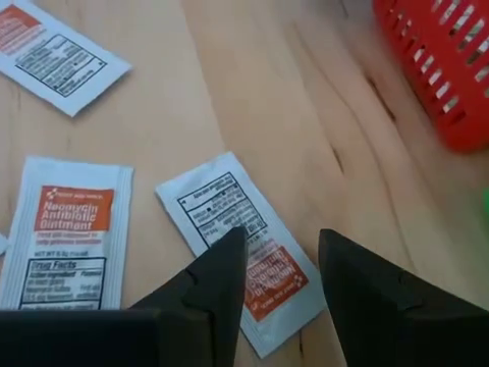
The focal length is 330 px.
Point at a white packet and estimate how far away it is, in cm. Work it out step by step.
Position in the image: (213, 199)
Edges: (196, 168), (298, 329)
Apparent span = √((298 − 196)² + (329 − 168)²) = 191 px
Physical span ≈ 6.3 cm
Distance = focal length × physical span / apparent span = 330 × 6.3 / 191 = 10.9 cm
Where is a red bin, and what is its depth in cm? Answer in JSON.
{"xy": [480, 116], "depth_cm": 12.5}
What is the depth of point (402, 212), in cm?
12.9
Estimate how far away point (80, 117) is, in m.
0.117
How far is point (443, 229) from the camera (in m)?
0.130
